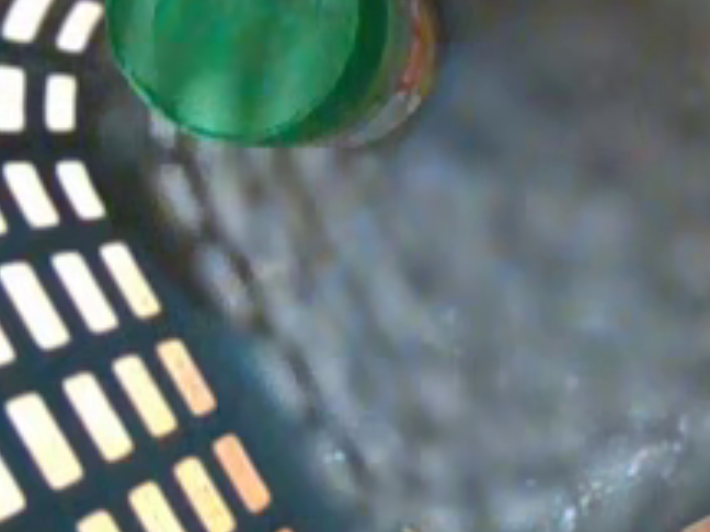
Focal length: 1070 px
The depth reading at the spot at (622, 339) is 33.5 centimetres.
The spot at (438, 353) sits 35.5 centimetres from the camera.
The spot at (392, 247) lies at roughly 35.7 centimetres from the camera.
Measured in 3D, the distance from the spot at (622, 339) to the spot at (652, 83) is 8.1 centimetres.
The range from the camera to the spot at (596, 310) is 33.7 centimetres.
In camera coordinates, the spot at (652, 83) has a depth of 32.4 centimetres.
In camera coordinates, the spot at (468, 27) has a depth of 34.1 centimetres.
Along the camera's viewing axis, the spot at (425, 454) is 35.9 centimetres out.
